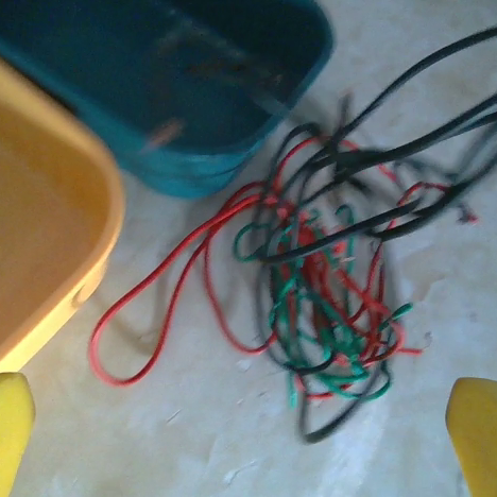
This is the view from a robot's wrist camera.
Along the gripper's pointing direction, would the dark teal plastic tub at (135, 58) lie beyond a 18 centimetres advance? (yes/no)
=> yes
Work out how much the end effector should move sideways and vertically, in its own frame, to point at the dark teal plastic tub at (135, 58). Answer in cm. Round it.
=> 7 centimetres left, 6 centimetres up
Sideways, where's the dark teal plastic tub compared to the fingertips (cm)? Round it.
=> 7 centimetres left
